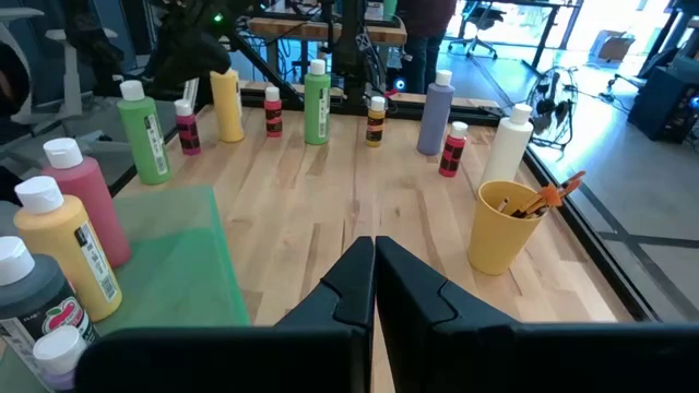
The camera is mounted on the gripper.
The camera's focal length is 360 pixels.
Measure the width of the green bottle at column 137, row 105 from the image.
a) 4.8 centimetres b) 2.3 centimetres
a
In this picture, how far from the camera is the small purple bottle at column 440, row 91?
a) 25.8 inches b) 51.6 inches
a
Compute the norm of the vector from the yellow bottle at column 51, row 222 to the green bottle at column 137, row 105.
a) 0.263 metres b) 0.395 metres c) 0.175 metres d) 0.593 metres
a
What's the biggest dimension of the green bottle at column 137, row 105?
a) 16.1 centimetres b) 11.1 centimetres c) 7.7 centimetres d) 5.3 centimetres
a
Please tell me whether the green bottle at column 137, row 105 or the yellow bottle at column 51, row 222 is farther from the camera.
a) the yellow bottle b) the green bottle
b
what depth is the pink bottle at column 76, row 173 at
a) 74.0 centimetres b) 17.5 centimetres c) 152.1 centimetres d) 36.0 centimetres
d
